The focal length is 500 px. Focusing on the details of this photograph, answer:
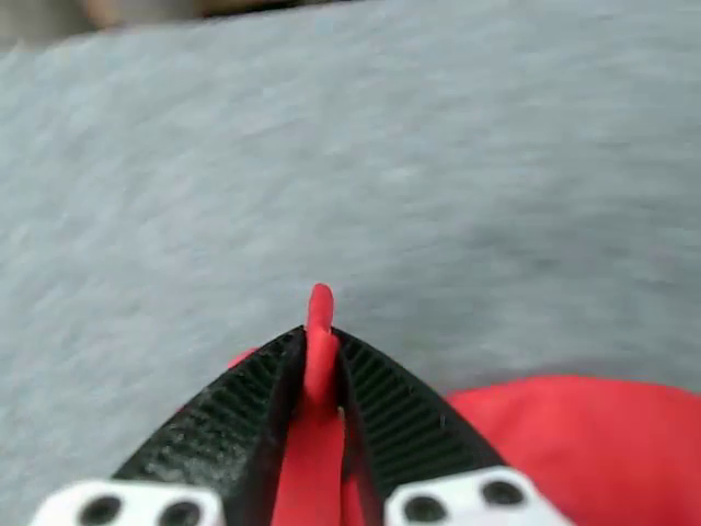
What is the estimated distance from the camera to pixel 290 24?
0.280 meters

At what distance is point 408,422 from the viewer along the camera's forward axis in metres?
0.097

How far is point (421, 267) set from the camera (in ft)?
0.808

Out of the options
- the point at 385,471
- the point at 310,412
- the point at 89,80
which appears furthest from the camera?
the point at 89,80

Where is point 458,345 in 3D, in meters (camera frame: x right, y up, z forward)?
(0.054, -0.043, 0.237)

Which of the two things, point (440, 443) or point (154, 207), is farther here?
point (154, 207)

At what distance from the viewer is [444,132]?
0.833 ft

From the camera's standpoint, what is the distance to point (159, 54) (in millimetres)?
294

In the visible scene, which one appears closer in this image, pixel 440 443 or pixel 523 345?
pixel 440 443

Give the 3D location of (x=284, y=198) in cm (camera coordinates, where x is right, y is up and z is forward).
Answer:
(-3.2, 3.0, 26.4)

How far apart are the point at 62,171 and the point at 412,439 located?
0.911 ft

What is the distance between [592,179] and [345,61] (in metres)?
0.140

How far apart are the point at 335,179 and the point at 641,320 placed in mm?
158

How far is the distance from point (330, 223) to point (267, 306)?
0.054 metres

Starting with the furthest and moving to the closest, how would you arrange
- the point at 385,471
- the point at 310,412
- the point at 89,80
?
the point at 89,80, the point at 310,412, the point at 385,471

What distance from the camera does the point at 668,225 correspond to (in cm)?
22.8

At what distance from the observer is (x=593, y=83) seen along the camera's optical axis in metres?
0.244

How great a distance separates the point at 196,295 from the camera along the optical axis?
10.47 inches

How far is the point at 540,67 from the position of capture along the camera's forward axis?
24.9 centimetres

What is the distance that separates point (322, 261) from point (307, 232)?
1.7 cm

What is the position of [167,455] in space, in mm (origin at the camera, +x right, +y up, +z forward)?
(-30, -34, 85)

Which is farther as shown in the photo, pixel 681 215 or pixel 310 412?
pixel 681 215

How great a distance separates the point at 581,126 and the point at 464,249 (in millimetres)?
81
